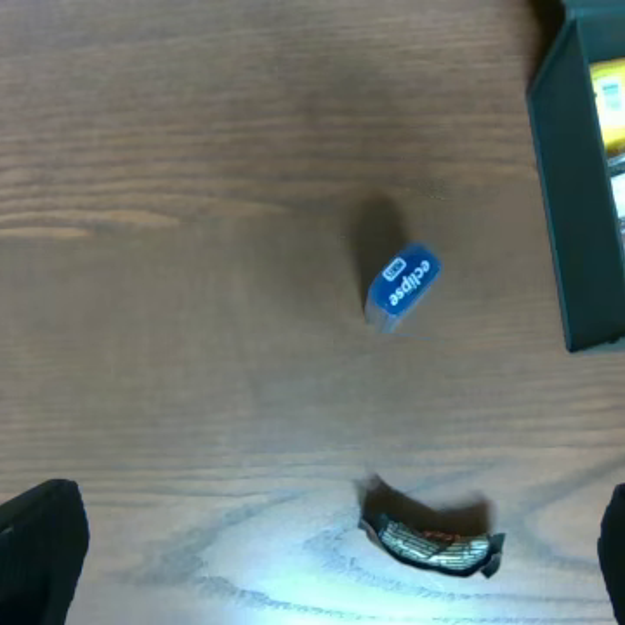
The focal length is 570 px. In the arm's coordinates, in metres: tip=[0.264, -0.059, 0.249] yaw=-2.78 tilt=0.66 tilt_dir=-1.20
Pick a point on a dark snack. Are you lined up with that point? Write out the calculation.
Dark snack: at (462, 556)
Spot straight below the gripper: (339, 450)
Offset right in the picture ≈ 0.069 m
Offset up in the picture ≈ -0.056 m
Picture right, in the arm's axes = (cos(yaw), sin(yaw)) = (cos(-2.78), sin(-2.78)) = (-0.935, -0.354)
Picture up, in the arm's axes = (-sin(yaw), cos(yaw)) = (0.354, -0.935)
Move = offset right × picture right + offset up × picture up = 0.069 × (-0.935, -0.354) + (-0.056) × (0.354, -0.935) = (-0.084, 0.028) m
New position = tip + move = (0.264, -0.059) + (-0.084, 0.028) = (0.180, -0.031) m
Distance to move = √((-0.084)² + 0.028²) = 0.089 m
Lined up (within 0.02 m)? 0.089 ≥ 0.02, so no
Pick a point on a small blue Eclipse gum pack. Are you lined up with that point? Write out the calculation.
Small blue Eclipse gum pack: at (400, 285)
Spot straight below the gripper: (339, 450)
Offset right in the picture ≈ 0.031 m
Offset up in the picture ≈ 0.085 m
Picture right, in the arm's axes = (cos(yaw), sin(yaw)) = (cos(-2.78), sin(-2.78)) = (-0.935, -0.354)
Picture up, in the arm's axes = (-sin(yaw), cos(yaw)) = (0.354, -0.935)
Move = offset right × picture right + offset up × picture up = 0.031 × (-0.935, -0.354) + 0.085 × (0.354, -0.935) = (0.001, -0.090) m
New position = tip + move = (0.264, -0.059) + (0.001, -0.090) = (0.265, -0.149) m
Distance to move = √(0.001² + (-0.090)²) = 0.090 m
Lined up (within 0.02 m)? 0.090 ≥ 0.02, so no
